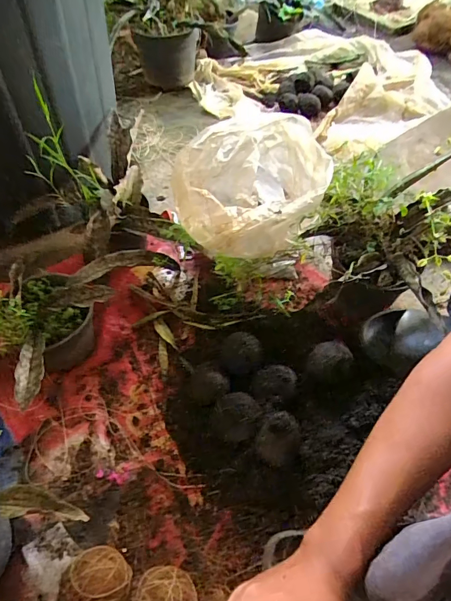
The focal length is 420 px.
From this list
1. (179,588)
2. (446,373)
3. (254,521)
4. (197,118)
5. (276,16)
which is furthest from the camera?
(276,16)

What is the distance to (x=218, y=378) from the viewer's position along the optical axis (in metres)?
0.592

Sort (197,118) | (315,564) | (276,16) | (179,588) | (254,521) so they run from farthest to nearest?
(276,16), (197,118), (254,521), (179,588), (315,564)

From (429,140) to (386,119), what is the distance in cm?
22.4

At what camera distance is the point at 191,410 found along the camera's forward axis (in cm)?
59.4

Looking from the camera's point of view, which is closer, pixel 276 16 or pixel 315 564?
pixel 315 564

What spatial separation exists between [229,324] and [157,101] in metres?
0.781

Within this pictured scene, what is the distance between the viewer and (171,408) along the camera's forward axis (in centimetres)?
60.3

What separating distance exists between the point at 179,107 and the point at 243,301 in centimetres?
71.6

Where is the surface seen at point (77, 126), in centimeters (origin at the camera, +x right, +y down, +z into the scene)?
(-25.8, -30.4, 73.1)

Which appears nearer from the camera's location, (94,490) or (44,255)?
(94,490)

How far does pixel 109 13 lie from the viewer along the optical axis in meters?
1.027

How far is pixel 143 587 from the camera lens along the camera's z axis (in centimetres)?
43.3

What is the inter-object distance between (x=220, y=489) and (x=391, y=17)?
1.696 metres

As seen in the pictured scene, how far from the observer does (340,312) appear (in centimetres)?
70.2

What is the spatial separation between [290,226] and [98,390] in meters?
0.377

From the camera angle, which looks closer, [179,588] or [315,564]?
[315,564]

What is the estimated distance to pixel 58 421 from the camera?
0.594m

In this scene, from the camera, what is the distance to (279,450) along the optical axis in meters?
0.558

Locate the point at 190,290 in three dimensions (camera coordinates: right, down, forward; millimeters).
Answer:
(-64, -18, 759)

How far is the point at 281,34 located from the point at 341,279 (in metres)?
1.090

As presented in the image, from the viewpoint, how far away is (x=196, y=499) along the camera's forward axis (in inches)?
21.20

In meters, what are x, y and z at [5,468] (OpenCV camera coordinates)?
(-0.294, 0.226, 0.560)
